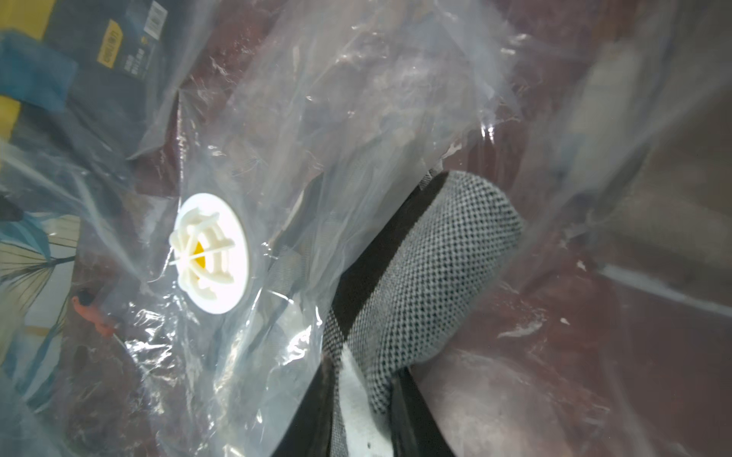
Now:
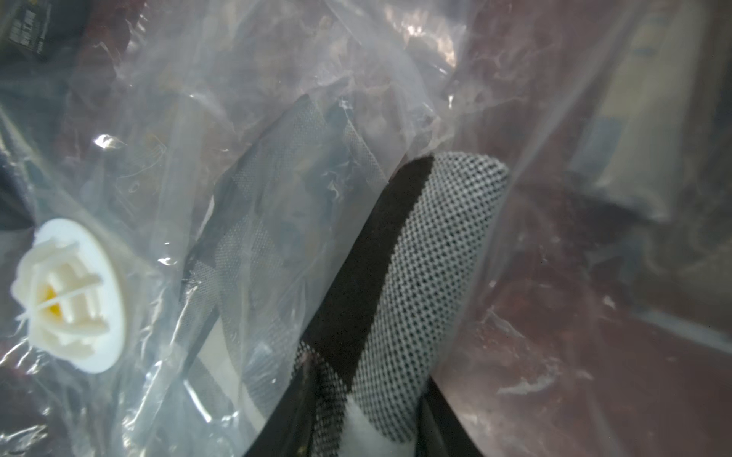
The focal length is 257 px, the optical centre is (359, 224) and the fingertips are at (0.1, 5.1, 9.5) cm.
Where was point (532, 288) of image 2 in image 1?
[526, 257]
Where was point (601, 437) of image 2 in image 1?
[575, 366]
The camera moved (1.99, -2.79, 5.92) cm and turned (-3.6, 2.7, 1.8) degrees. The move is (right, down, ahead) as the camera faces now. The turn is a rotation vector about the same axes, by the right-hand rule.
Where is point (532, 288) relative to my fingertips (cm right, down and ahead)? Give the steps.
In image 1: (526, 257)
Lens distortion: small
Corrected for the turn = (526, 257) rotated by (3.6, -2.7, -1.8) degrees = (509, 235)
Disparity in y = 235 - 288 = -53 px
Pixels from centre = 235 - 224 = 11 px
Depth = (focal length · move down - pixels from centre · move ahead) / disparity = (257 · (-2.79) - 11 · 5.92) / (-53) = (-717.03 - 65.12) / (-53) = -782.15 / (-53) = 14.8 cm
Right of the camera ≈ 9.9 cm
Down from the camera ≈ 3.4 cm
From the fingertips = (right, down, depth) - fingertips = (9.9, 3.4, 14.8) - (0.1, 5.1, 9.5) = (9.8, -1.7, 5.3) cm
Is that point where the fingertips would close? no
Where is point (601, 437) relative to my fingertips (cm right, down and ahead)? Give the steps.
In image 1: (575, 366)
Lens distortion: small
Corrected for the turn = (575, 366) rotated by (3.6, -2.7, -1.8) degrees = (553, 335)
Disparity in y = 335 - 437 = -102 px
Pixels from centre = 335 - 224 = 111 px
Depth = (focal length · move down - pixels from centre · move ahead) / disparity = (257 · (-2.79) - 111 · 5.92) / (-102) = (-717.03 - 657.12) / (-102) = -1374.15 / (-102) = 13.5 cm
Right of the camera ≈ 12.7 cm
Down from the camera ≈ 10.4 cm
From the fingertips = (right, down, depth) - fingertips = (12.7, 10.4, 13.5) - (0.1, 5.1, 9.5) = (12.6, 5.3, 4.0) cm
Is that point where the fingertips would close? no
